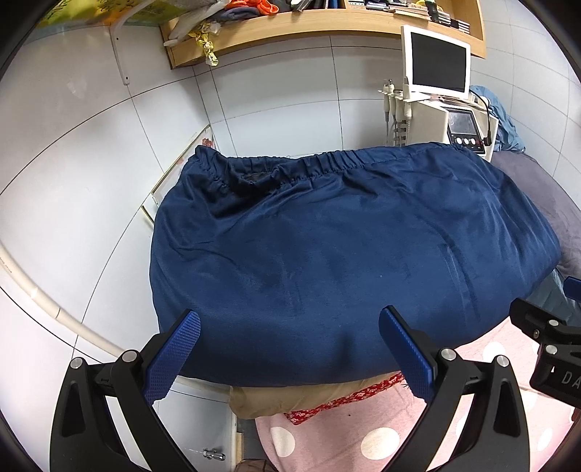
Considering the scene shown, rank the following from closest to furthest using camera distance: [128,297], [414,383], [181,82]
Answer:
[414,383] < [128,297] < [181,82]

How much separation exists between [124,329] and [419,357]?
0.643 metres

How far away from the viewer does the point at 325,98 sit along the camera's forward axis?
36.98 inches

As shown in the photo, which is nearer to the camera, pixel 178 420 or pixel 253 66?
pixel 178 420

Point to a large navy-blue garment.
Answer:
[349, 254]

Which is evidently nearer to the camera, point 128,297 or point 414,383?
point 414,383

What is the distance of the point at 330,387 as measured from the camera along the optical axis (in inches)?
8.95

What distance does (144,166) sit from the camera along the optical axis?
0.585 metres

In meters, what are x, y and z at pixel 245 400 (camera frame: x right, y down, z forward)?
(-0.056, 0.194, 0.223)

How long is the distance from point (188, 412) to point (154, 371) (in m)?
0.831

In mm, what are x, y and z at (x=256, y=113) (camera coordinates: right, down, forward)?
(-178, -665, 989)

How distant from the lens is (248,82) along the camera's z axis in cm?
85.8

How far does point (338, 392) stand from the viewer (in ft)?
0.765

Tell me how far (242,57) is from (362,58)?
0.576 m

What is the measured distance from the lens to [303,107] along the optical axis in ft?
3.201

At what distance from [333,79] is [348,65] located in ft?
0.372

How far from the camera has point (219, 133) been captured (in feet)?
3.489

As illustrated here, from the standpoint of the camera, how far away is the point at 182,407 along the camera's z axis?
556 millimetres
